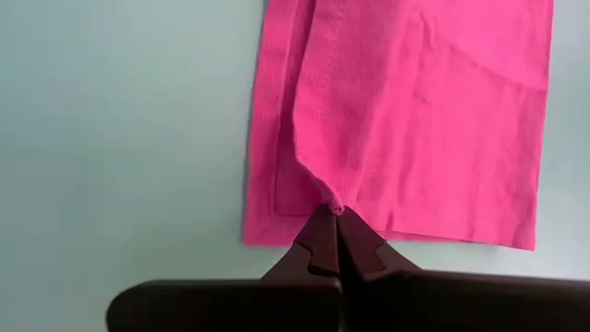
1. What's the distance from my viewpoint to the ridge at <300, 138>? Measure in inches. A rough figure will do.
Approx. 5 in
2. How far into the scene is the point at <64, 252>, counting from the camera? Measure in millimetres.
Approx. 92 mm
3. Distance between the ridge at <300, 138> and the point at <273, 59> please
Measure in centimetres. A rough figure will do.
Approx. 4 cm
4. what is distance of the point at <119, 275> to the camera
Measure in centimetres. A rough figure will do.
Approx. 10 cm
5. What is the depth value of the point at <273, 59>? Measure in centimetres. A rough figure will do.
Approx. 13 cm
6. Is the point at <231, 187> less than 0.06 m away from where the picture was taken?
No
